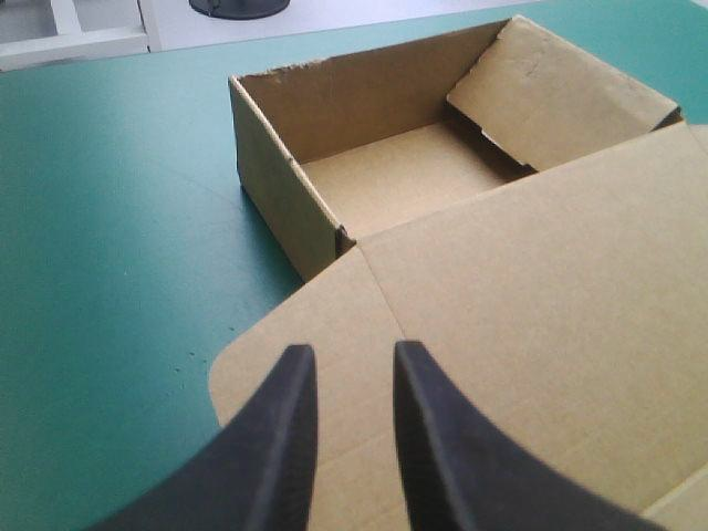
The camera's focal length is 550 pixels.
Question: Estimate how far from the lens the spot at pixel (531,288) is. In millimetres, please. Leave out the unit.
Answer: 266

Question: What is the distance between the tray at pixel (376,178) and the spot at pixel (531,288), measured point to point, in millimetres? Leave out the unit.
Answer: 246

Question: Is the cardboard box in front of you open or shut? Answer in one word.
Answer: Open

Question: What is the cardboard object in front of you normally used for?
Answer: Packing, storing or shipping items

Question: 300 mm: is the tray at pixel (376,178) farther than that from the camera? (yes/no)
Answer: yes

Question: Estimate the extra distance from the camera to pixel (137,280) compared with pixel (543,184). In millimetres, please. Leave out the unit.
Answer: 94

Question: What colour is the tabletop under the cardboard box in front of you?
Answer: The tabletop is dark green-teal.

